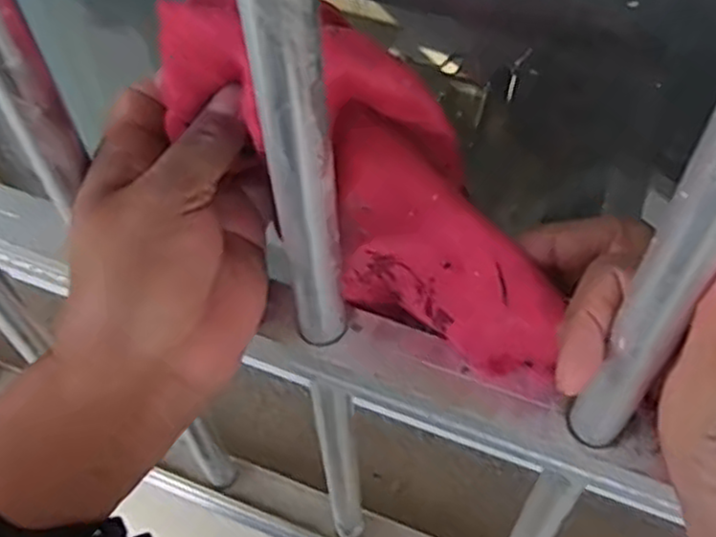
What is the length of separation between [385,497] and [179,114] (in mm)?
436

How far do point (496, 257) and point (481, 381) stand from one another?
0.201 feet

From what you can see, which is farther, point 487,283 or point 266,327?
point 266,327

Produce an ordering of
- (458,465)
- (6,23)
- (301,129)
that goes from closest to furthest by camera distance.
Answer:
(301,129) < (6,23) < (458,465)

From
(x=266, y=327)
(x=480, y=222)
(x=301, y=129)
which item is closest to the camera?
(x=301, y=129)

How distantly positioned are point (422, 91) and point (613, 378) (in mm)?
146

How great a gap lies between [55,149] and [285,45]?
0.15 metres

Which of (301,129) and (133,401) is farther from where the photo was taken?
(133,401)

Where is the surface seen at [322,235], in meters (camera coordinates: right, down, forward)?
(-0.012, -0.013, 0.278)

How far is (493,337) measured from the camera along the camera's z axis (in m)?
0.32

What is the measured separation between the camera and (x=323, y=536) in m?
0.63

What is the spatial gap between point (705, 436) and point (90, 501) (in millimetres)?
239

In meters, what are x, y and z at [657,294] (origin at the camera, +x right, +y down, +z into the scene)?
(0.094, 0.008, 0.224)

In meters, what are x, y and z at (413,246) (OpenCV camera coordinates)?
(0.025, -0.010, 0.312)

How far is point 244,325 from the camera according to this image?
314mm

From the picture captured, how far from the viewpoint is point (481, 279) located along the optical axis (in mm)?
303

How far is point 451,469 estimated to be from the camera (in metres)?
0.66

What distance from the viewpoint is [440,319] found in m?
0.32

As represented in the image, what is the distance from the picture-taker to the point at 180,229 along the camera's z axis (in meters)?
0.28

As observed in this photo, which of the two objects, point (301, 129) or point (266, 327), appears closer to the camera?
point (301, 129)

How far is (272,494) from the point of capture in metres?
0.65

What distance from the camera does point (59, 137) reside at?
1.036 ft

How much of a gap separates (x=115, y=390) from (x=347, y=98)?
146 mm
